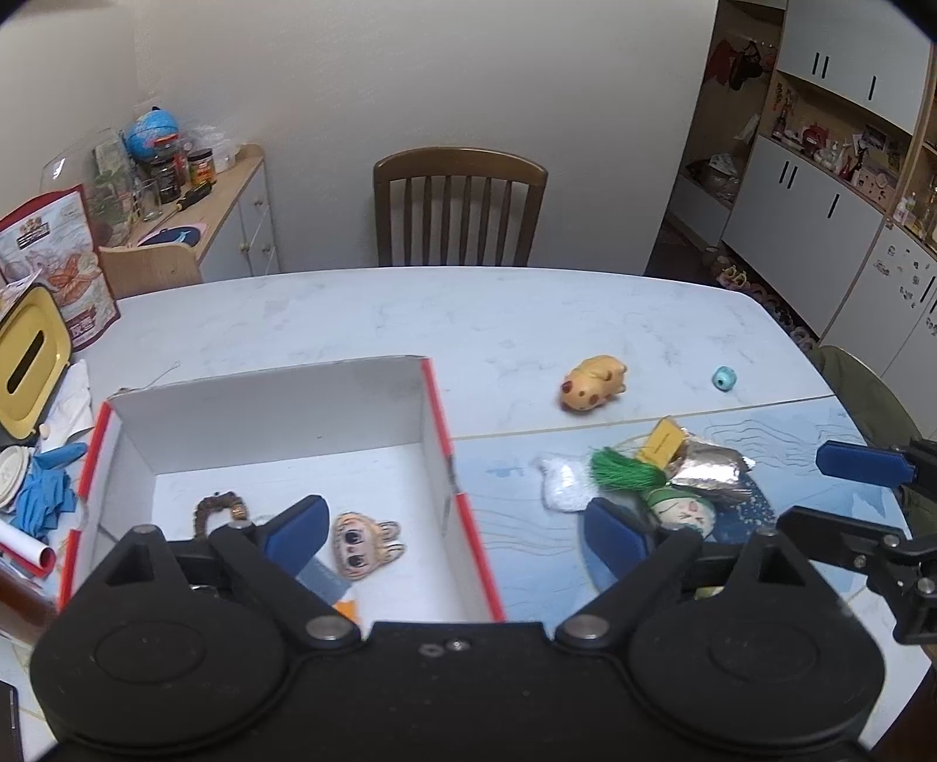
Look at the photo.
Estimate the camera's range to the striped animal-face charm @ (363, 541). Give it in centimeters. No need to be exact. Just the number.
30
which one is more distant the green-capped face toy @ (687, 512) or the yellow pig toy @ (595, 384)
yellow pig toy
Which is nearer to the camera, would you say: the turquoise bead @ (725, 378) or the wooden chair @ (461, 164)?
turquoise bead
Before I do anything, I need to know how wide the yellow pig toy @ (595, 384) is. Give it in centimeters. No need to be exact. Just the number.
5
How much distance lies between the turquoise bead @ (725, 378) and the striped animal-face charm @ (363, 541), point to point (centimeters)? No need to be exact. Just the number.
47
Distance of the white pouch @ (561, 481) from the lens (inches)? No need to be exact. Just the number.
15
